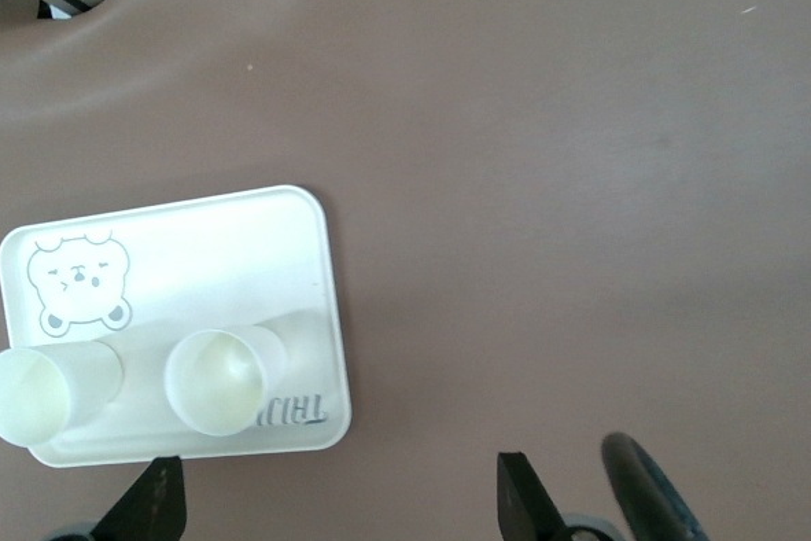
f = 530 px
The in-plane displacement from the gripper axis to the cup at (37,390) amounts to 25.0 centimeters to the left and 6.4 centimeters down.
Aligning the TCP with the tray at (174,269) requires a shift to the left.
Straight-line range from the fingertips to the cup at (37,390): 35.4 centimeters.
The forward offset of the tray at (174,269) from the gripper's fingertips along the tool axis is 30.5 centimeters.
